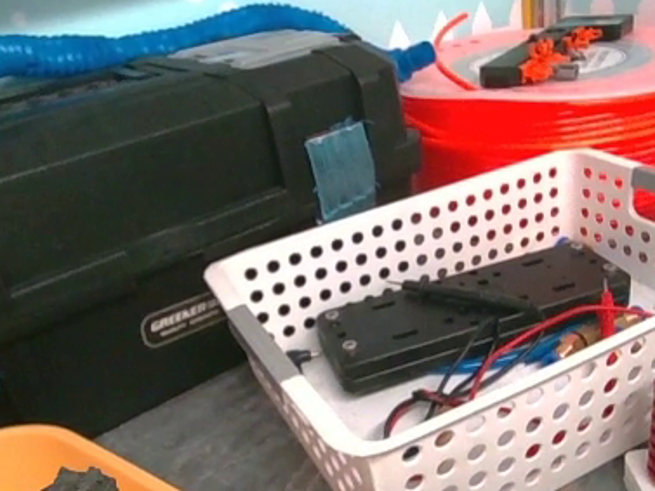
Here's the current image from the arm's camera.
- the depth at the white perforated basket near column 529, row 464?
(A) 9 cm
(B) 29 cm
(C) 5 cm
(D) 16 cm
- (B) 29 cm
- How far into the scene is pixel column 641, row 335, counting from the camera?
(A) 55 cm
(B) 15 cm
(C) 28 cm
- (C) 28 cm
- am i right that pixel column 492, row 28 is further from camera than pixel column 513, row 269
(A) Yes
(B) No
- (A) Yes
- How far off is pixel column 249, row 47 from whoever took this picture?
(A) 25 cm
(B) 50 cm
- (B) 50 cm
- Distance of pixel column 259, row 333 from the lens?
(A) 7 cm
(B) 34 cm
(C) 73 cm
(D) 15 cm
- (B) 34 cm
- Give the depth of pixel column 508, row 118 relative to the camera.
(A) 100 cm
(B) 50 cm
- (B) 50 cm
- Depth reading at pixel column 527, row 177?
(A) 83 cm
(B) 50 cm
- (B) 50 cm
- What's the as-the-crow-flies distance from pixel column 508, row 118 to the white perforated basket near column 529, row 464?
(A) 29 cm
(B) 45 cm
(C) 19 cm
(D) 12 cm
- (A) 29 cm
